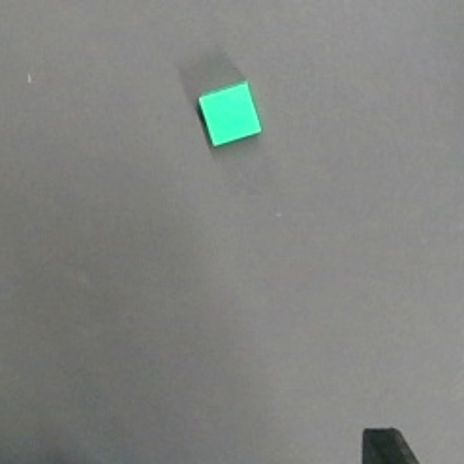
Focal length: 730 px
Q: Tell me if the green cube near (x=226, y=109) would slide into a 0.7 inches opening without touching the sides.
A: No.
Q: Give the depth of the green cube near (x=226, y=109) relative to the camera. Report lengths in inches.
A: 20
